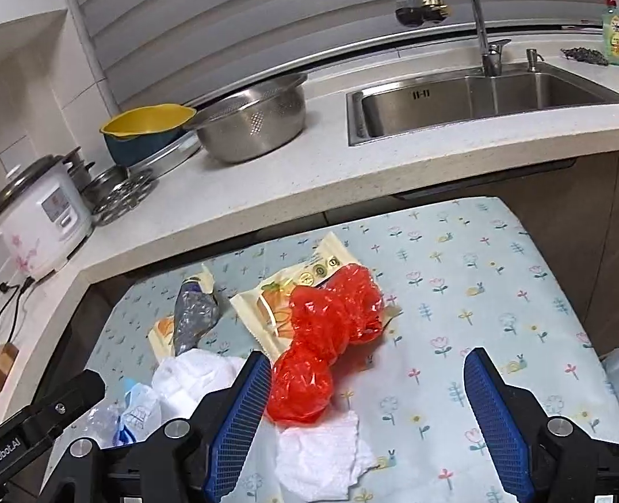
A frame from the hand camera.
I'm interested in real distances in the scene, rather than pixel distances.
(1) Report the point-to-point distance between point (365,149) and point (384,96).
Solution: Roughly 16.3 inches.
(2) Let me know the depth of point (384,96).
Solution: Roughly 33.8 inches.
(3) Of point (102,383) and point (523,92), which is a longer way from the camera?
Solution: Point (523,92).
